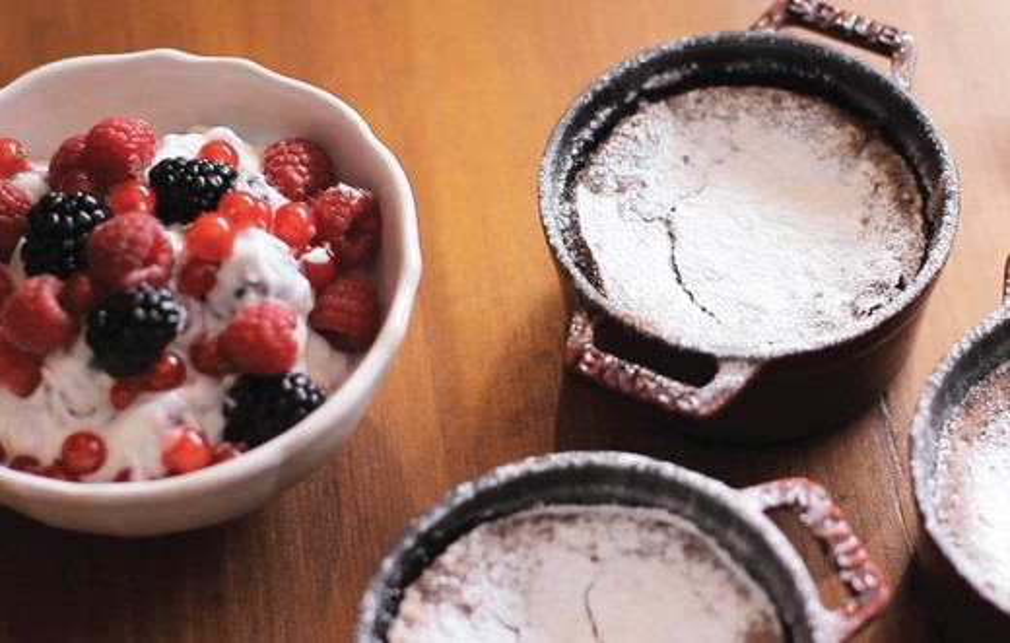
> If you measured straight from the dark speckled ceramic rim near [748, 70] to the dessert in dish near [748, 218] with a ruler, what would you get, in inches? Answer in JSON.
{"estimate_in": 1.7}
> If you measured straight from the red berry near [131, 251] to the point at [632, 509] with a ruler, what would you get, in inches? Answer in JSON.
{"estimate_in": 5.1}
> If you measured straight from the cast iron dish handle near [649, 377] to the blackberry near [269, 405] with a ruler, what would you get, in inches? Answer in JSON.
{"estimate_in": 3.5}
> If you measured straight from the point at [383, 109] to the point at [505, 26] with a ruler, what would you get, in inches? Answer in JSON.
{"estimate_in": 1.9}
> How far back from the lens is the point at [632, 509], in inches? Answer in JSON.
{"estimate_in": 20.3}
